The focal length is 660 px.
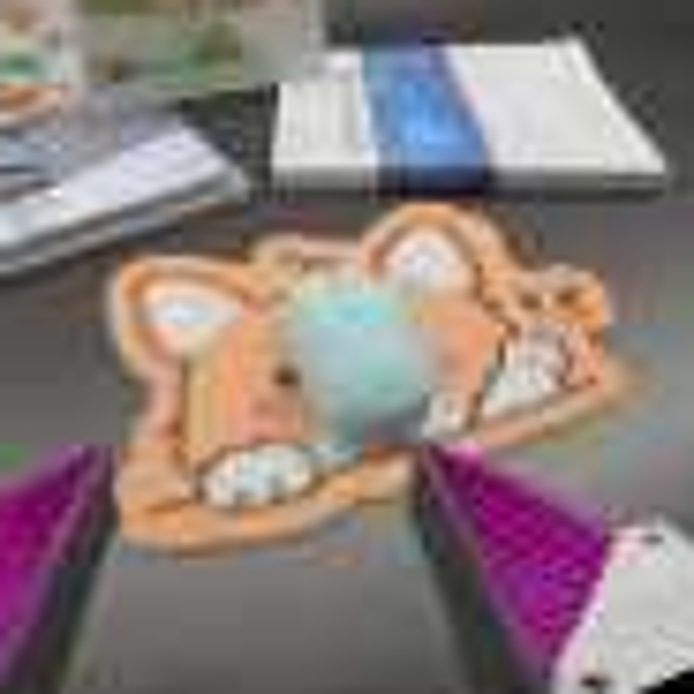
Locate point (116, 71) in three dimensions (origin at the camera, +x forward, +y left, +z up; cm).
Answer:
(50.4, 19.4, 23.2)

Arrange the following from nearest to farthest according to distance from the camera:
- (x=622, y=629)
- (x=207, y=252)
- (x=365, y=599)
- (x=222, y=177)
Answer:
(x=622, y=629)
(x=365, y=599)
(x=207, y=252)
(x=222, y=177)

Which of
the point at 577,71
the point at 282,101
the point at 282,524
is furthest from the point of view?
the point at 577,71

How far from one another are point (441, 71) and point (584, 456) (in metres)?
0.389

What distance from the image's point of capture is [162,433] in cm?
29.4

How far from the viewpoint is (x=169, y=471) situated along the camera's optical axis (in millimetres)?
280

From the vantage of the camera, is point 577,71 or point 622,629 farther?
point 577,71

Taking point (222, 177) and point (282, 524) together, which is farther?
point (222, 177)

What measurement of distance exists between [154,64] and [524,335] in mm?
385

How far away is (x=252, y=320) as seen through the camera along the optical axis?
0.350m

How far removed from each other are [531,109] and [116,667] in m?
0.483

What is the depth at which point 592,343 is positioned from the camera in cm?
34.7

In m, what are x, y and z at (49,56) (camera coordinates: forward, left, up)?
(0.507, 0.265, 0.255)

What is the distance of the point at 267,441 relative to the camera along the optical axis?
29.5 centimetres

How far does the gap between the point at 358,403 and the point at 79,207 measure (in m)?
0.247

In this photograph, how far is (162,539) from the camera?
0.841 feet

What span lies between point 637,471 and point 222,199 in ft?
1.000

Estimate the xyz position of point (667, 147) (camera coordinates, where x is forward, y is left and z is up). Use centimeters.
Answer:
(50.8, -28.5, 15.5)

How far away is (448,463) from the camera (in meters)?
0.152

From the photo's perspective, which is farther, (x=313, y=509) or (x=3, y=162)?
(x=3, y=162)

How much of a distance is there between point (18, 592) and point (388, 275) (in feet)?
1.003

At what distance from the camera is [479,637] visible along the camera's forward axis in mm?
105

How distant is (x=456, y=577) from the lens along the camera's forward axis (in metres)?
0.123
